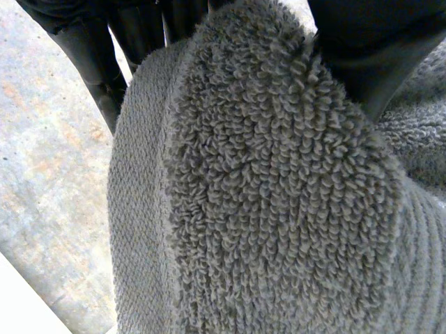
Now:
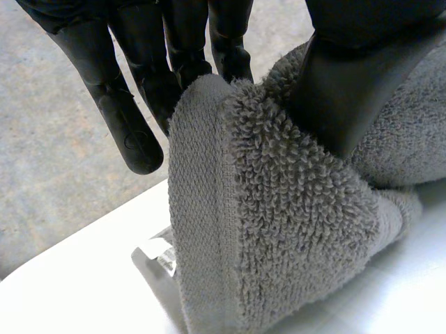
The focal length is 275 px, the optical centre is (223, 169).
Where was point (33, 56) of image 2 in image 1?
[99, 164]
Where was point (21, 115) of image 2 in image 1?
[93, 211]
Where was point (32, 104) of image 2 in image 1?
[100, 200]
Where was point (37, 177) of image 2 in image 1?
[108, 259]
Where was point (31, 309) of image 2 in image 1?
out of view
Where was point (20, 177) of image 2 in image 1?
[96, 261]
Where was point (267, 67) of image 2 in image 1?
hidden
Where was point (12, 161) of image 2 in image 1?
[89, 249]
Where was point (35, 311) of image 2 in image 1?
out of view
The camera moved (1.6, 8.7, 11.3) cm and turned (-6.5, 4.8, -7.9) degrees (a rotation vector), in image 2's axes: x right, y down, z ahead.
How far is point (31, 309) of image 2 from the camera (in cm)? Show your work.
Same point in image 1: out of view, so can't triangulate
Depth by eye ~ 36.1 cm
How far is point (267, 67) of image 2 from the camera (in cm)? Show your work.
Same point in image 1: hidden, so can't triangulate
Depth by eye ~ 72.2 cm
